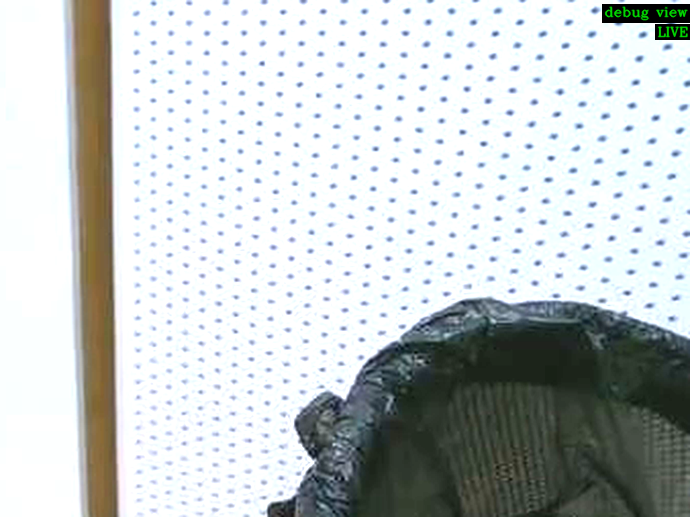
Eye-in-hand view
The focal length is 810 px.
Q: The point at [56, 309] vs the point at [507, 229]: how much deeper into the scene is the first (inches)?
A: By about 6.7 in.
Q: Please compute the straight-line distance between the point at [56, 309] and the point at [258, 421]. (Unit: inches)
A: That's roughly 10.1 in.
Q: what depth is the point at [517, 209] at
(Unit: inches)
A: Looks like 25.5 in.
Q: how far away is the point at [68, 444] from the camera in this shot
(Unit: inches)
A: 33.5 in from the camera.
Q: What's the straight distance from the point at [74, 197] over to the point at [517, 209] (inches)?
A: About 16.9 in.
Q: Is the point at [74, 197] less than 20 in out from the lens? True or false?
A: false
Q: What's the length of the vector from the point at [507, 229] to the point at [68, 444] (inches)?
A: Estimated: 20.7 in.
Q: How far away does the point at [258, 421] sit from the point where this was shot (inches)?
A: Looks like 29.2 in.
